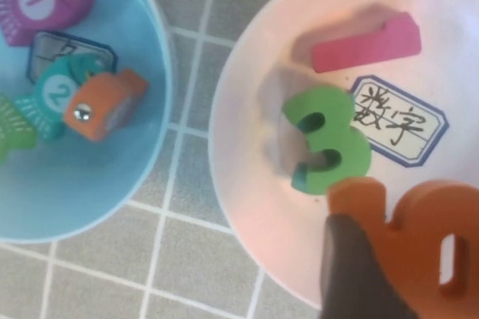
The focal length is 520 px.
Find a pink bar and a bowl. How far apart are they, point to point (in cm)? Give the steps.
Pink bar: at (367, 44), depth ≈ 18.8 cm
Bowl: at (251, 115), depth ≈ 20.1 cm
Offset in the image plane ≈ 4.8 cm
Depth offset = 20.1 - 18.8 = 1.3 cm
Total distance = √(offset in the image plane² + depth offset²) = √(4.8² + 1.3²) = 5.0 cm
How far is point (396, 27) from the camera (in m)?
0.184
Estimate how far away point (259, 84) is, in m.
0.197
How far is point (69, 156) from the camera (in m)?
0.231
